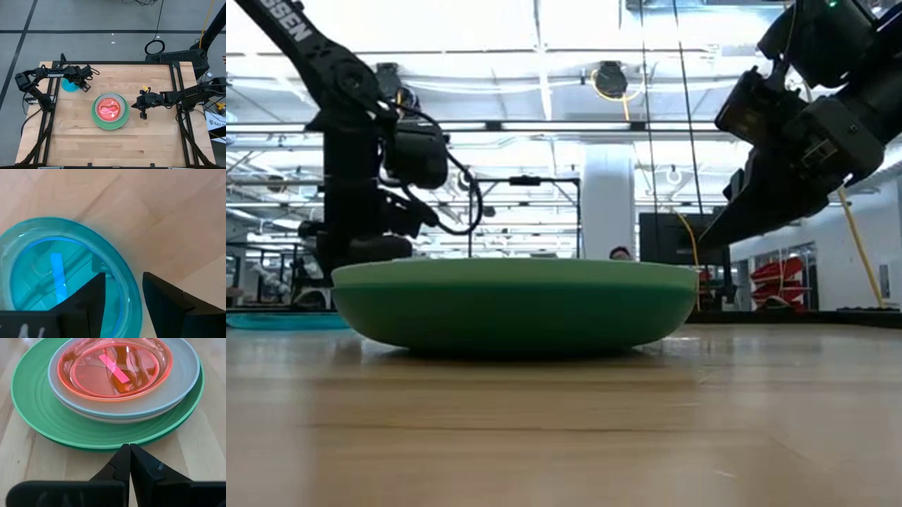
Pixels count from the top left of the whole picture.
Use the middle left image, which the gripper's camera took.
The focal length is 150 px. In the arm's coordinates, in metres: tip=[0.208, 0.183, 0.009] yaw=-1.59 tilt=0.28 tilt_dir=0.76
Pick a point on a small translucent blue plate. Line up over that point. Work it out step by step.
Small translucent blue plate: pixel (52, 272)
Going straight down, the gripper lands at: (125, 274)
Gap right in the image ≈ -0.069 m
Gap up in the image ≈ -0.002 m
Image right, in the arm's axes = (cos(yaw), sin(yaw)) = (cos(-1.59), sin(-1.59)) = (-0.019, -1.000)
Image up, in the arm's axes = (-sin(yaw), cos(yaw)) = (1.000, -0.019)
Move = gap right × image right + gap up × image up = -0.069 × (-0.019, -1.000) + (-0.002) × (1.000, -0.019) = (-0.001, 0.069) m
Goal = tip + move = (0.208, 0.183) + (-0.001, 0.069) = (0.207, 0.252) m
Distance to move = √((-0.001)² + 0.069²) = 0.069 m
Lined up already (within 0.02 m)? 0.069 ≥ 0.02, so no
